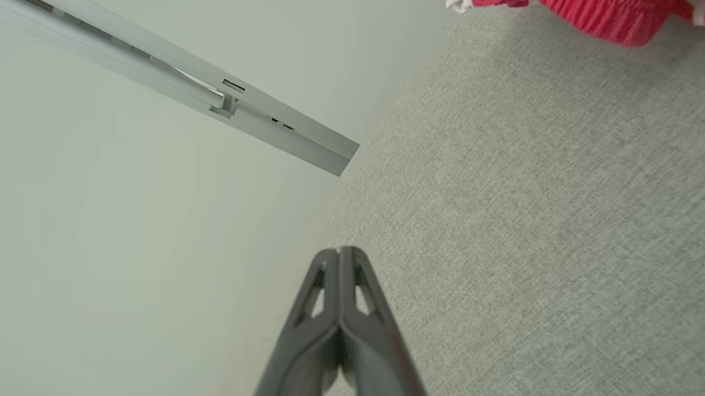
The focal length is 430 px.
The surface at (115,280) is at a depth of 33.7 in.
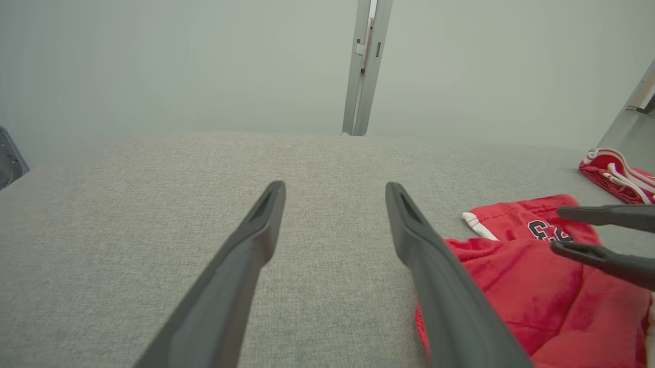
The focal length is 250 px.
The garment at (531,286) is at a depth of 7.5 in.
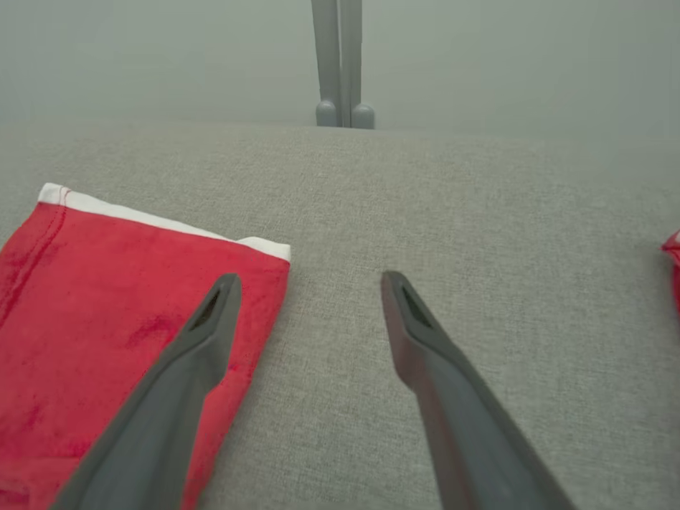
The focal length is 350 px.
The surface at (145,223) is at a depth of 7.8 in.
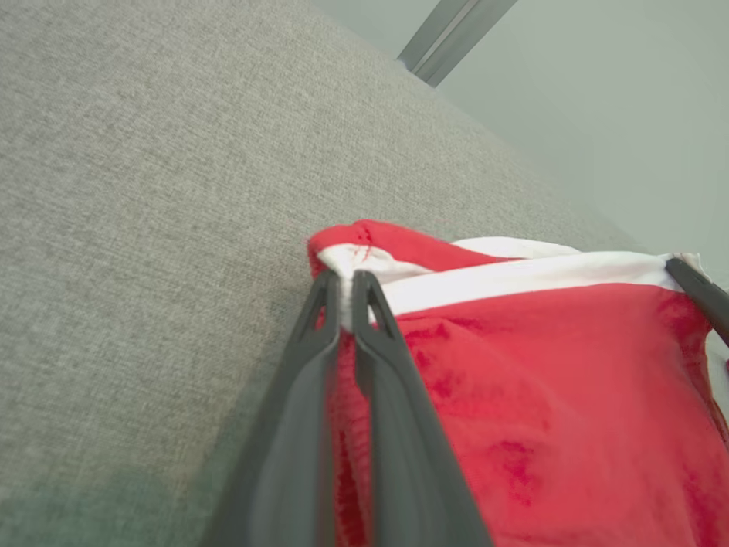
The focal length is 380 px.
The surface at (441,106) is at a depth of 10.7 in.
